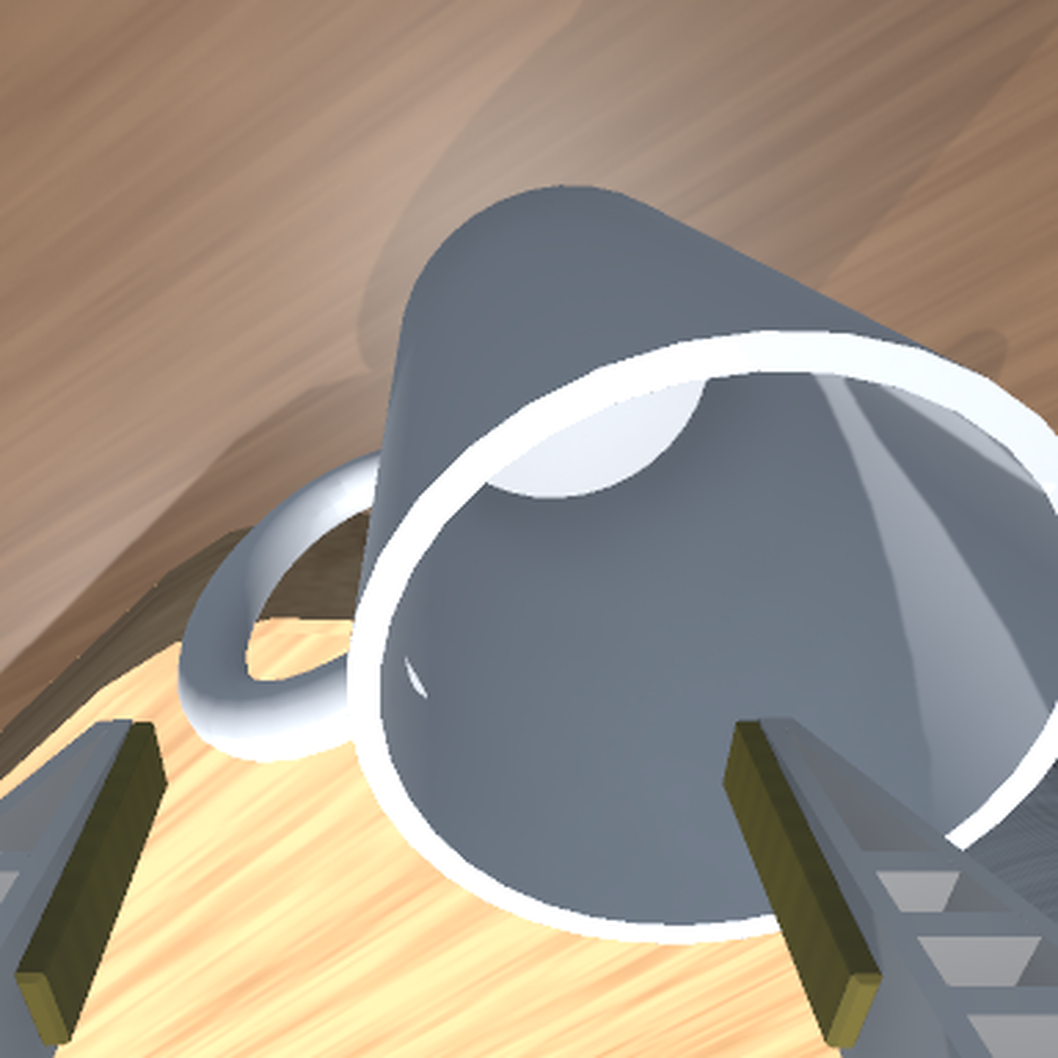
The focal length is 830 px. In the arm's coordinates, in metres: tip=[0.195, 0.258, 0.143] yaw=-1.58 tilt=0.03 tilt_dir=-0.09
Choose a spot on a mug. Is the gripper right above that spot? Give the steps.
Mug: at (668, 571)
Spot straight below the gripper: (440, 413)
Error right in the picture: about 0.041 m
Error up in the picture: about -0.016 m
Picture right, in the arm's axes = (cos(yaw), sin(yaw)) = (cos(-1.58), sin(-1.58)) = (-0.009, -1.000)
Picture up, in the arm's axes = (-sin(yaw), cos(yaw)) = (1.000, -0.009)
Move = error right * picture right + error up * picture up = 0.041 * (-0.009, -1.000) + (-0.016) * (1.000, -0.009) = (-0.016, -0.041) m
New position = tip + move = (0.195, 0.258) + (-0.016, -0.041) = (0.179, 0.217) m
Length of the move = sqrt((-0.016)^2 + (-0.041)^2) = 0.044 m
Lined up (within 0.02 m)? 0.044 >= 0.02, so no
